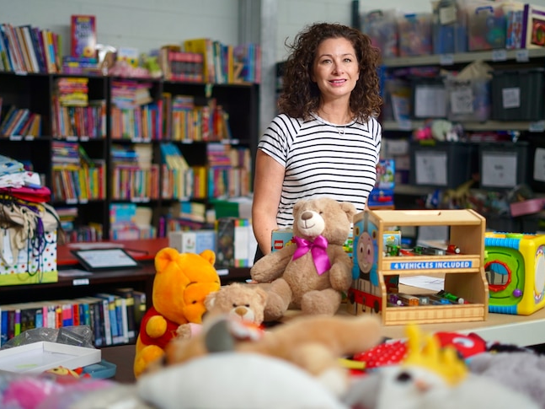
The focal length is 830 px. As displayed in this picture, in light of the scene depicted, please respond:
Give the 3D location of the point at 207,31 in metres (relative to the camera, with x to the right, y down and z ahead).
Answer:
(-0.57, -1.51, 7.24)

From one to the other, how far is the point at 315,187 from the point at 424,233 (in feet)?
11.2

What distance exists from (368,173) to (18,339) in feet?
3.92

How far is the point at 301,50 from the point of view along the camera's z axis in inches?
104

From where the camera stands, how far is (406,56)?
20.3ft

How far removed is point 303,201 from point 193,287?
35 centimetres

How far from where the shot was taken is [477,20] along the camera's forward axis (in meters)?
5.61

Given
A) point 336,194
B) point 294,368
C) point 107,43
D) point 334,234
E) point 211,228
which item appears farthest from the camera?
point 107,43

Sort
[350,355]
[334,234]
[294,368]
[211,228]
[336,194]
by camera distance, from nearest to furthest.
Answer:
[294,368]
[350,355]
[334,234]
[336,194]
[211,228]

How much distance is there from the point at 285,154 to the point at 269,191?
124 mm

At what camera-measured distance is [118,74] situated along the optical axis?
20.5 feet

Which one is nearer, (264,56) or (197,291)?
(197,291)

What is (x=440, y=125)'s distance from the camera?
578 cm

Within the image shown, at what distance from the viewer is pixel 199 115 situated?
675 centimetres

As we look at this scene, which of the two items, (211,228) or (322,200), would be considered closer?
(322,200)

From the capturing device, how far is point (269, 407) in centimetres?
96

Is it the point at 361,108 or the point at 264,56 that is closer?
the point at 361,108

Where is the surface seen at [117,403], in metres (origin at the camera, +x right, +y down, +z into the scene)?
(-0.20, 0.26, 1.09)

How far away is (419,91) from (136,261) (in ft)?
8.70

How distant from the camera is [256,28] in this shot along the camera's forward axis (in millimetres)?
7207

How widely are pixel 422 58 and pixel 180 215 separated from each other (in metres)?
2.27

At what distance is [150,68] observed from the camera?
649 cm

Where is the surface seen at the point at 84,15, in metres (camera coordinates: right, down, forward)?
(-1.46, -1.46, 6.42)
